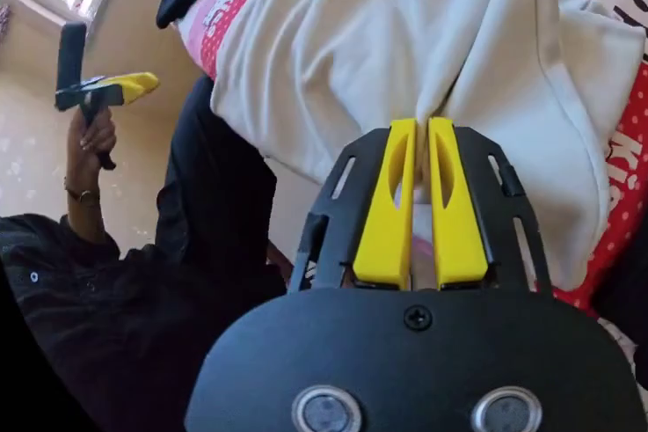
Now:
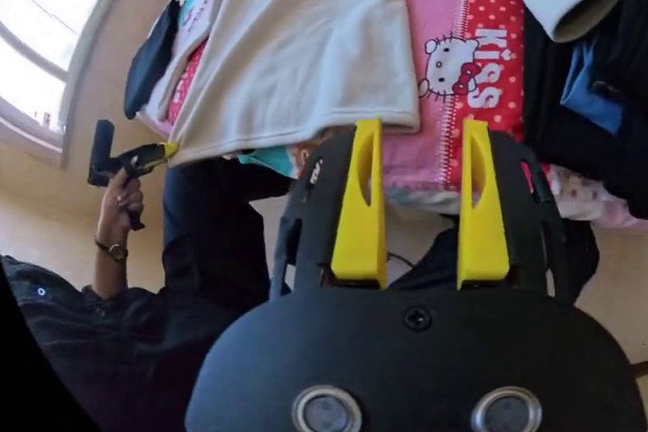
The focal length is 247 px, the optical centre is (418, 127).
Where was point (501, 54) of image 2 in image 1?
[627, 174]
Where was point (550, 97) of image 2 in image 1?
out of view
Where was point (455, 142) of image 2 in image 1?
hidden
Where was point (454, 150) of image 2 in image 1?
hidden
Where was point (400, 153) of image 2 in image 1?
hidden
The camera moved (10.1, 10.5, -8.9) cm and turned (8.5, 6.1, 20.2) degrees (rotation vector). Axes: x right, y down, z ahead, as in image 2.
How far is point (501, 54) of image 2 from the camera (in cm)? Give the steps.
In image 1: (627, 174)
Lens distortion: too large to triangulate
Depth by eye ≈ 31.8 cm
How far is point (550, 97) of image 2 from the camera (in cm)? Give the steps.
In image 1: out of view, so can't triangulate
Depth by eye ≈ 24.0 cm
